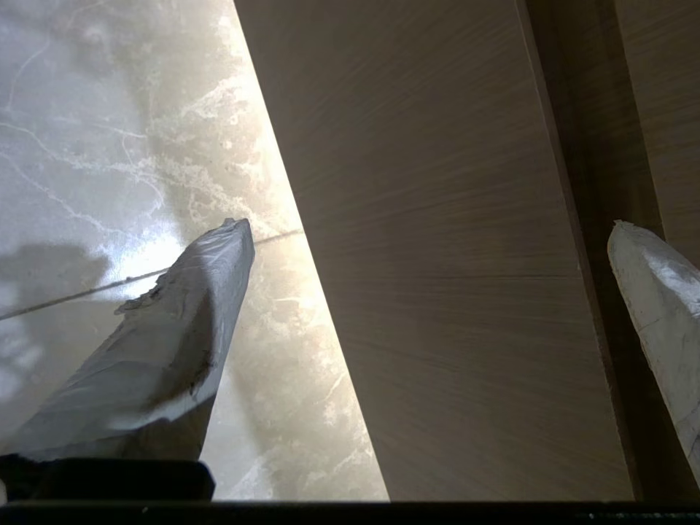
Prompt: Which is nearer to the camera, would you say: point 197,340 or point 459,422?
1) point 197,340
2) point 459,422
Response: 1

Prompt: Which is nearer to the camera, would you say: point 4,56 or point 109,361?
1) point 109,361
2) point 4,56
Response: 1

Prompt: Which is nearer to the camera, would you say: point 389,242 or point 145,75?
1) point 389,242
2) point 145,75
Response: 1

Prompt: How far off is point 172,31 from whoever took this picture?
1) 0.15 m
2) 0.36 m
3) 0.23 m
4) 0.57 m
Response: 4

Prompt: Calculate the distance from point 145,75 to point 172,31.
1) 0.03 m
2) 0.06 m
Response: 2

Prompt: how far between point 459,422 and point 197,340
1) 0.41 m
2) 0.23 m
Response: 2

